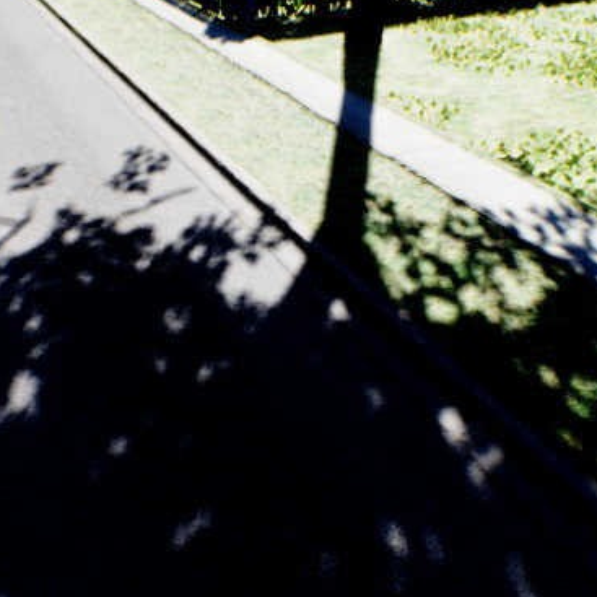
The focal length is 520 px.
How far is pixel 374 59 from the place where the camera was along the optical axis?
11003 mm

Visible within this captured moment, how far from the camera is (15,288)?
15.3 ft

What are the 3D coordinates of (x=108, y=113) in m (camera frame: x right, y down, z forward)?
(-3.06, -2.96, 7.98)

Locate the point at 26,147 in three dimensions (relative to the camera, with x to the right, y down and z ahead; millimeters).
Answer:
(-3807, -2118, 6869)

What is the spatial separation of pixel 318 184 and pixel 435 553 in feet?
14.4

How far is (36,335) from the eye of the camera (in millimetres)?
4257

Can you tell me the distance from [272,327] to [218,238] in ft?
4.88

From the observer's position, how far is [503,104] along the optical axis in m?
9.40

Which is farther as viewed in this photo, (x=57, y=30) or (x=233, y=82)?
(x=57, y=30)

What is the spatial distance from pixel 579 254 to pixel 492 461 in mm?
2966

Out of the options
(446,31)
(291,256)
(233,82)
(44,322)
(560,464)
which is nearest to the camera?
(560,464)

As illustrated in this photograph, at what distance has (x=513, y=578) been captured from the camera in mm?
3258

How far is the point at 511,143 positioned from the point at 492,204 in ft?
7.28

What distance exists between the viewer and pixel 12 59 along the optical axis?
9.60m

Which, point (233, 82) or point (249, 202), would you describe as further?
point (233, 82)

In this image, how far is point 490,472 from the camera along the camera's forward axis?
12.4ft

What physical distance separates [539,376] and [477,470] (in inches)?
41.8

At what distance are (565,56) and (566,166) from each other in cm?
594

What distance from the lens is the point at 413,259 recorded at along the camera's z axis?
545 cm

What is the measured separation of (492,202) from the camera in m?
6.51

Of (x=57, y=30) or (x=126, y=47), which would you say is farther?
(x=57, y=30)

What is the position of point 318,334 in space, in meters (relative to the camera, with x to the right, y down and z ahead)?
(0.15, 0.31, 4.65)

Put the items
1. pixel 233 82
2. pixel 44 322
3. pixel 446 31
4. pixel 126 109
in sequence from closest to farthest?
pixel 44 322, pixel 126 109, pixel 233 82, pixel 446 31
